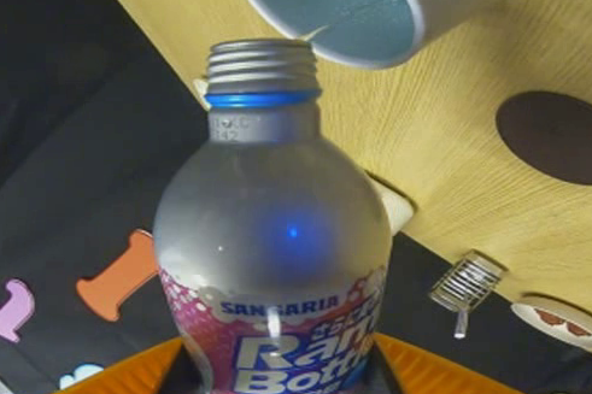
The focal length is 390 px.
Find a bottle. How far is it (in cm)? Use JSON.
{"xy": [271, 228], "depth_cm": 8.5}
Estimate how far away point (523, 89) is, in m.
0.154
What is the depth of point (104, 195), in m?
0.681
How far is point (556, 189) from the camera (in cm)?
19.7
